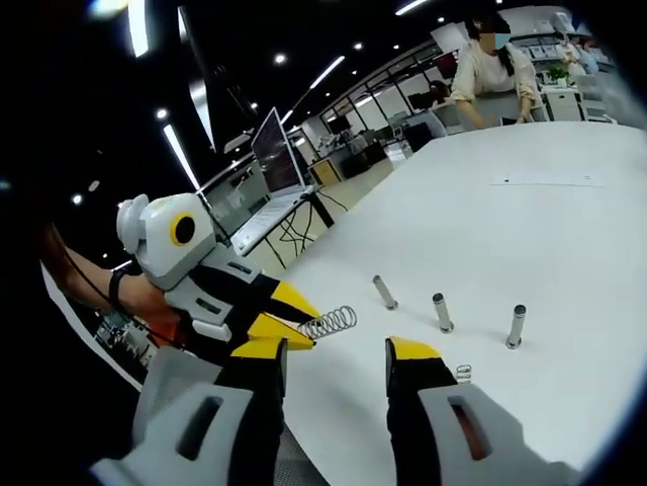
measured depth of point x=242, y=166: 496 centimeters.
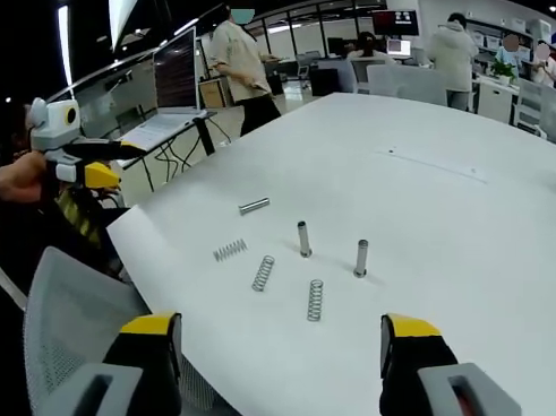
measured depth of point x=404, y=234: 33 centimeters.
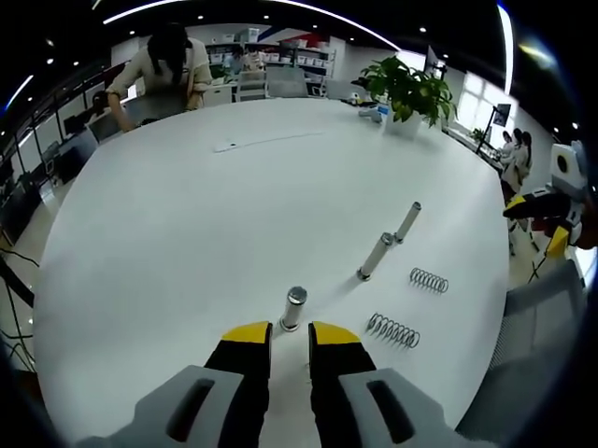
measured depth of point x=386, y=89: 53 centimeters.
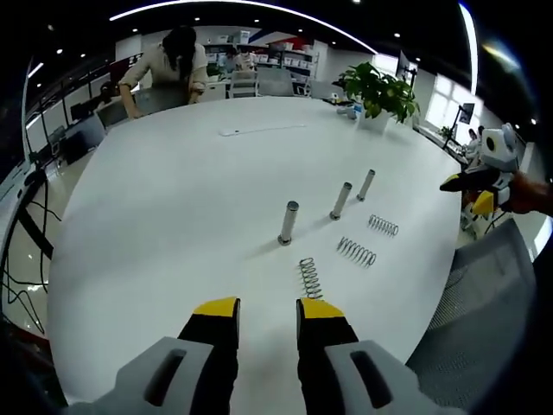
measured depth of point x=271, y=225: 24 centimeters.
